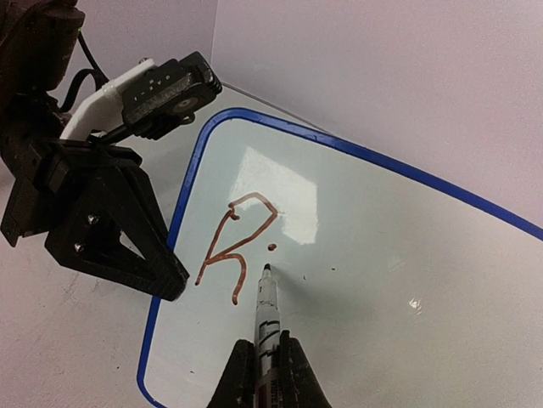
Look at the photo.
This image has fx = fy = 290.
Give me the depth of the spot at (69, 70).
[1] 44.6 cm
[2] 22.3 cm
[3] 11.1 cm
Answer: [1] 44.6 cm
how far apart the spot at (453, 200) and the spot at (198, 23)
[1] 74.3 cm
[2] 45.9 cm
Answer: [1] 74.3 cm
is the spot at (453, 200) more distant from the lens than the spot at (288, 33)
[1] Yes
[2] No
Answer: [2] No
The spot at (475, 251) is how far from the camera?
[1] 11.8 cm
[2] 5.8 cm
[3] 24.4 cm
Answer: [1] 11.8 cm
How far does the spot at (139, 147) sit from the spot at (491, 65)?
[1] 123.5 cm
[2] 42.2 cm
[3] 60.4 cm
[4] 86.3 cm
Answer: [3] 60.4 cm
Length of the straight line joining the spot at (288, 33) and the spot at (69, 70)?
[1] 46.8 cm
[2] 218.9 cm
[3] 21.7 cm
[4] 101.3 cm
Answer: [1] 46.8 cm
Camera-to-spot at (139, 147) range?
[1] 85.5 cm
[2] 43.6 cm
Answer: [2] 43.6 cm
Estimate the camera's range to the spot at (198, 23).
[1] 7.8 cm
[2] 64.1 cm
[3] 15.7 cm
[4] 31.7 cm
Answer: [2] 64.1 cm
